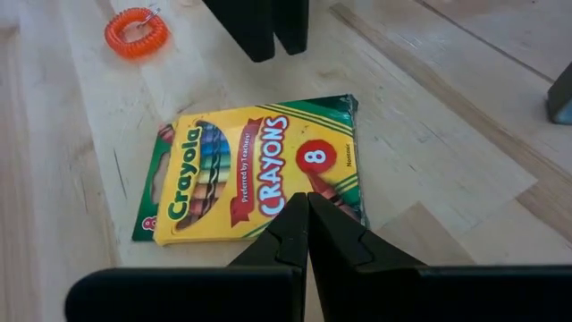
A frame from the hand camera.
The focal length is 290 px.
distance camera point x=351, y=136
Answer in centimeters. 14.3 cm
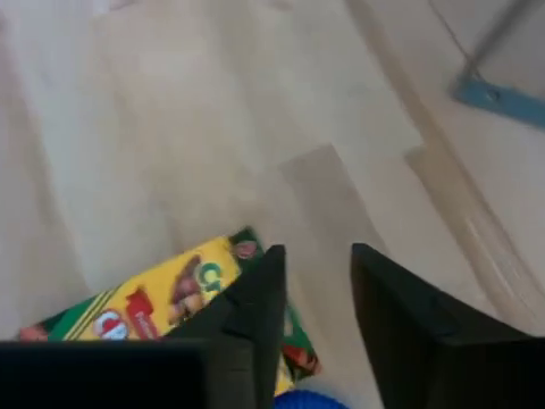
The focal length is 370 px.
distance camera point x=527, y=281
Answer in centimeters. 16.9 cm
